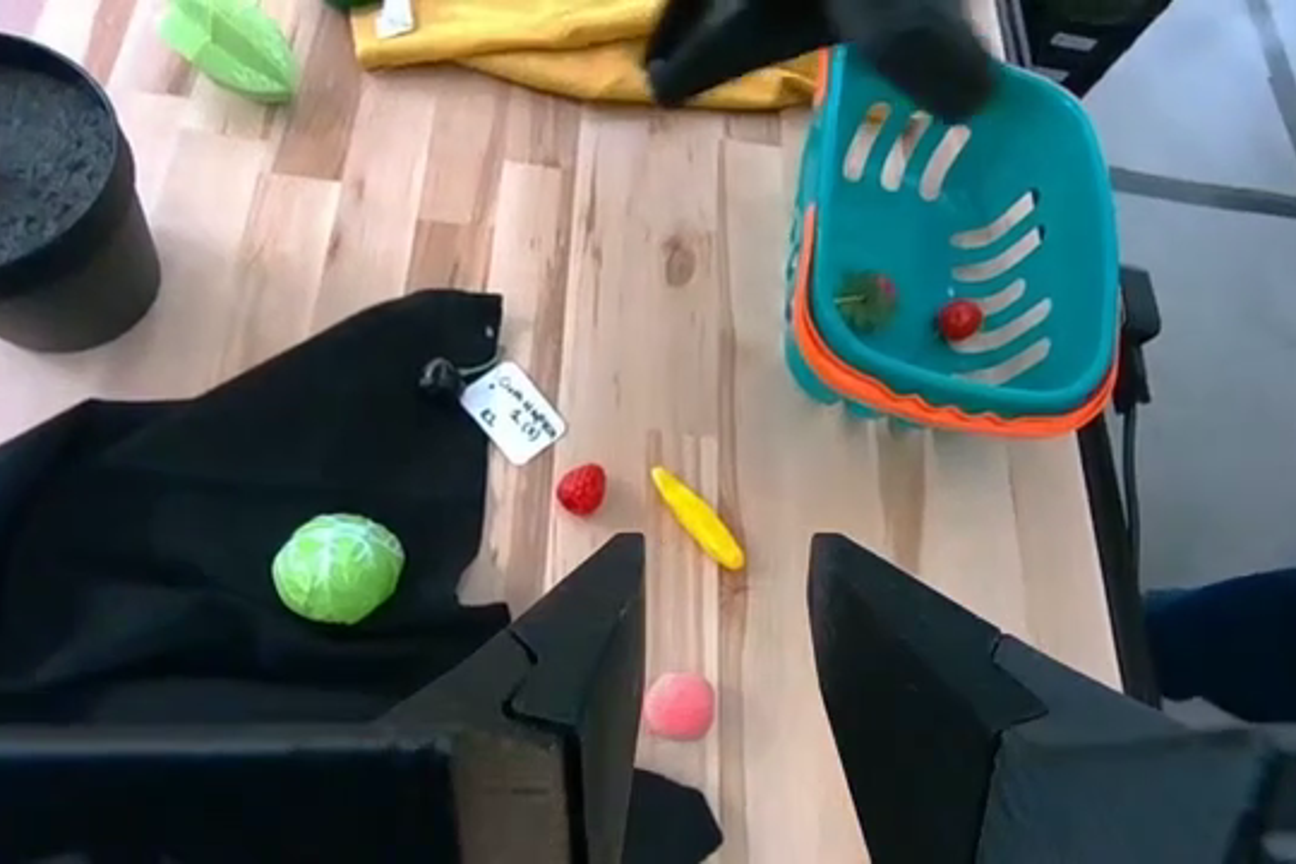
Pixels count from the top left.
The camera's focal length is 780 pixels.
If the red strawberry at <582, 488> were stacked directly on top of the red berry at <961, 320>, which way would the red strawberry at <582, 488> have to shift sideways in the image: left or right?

right

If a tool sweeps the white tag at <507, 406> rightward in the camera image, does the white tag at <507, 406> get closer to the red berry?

yes

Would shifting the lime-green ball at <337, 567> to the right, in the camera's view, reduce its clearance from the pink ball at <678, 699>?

yes

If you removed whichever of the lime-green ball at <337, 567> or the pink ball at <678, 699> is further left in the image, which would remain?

the pink ball

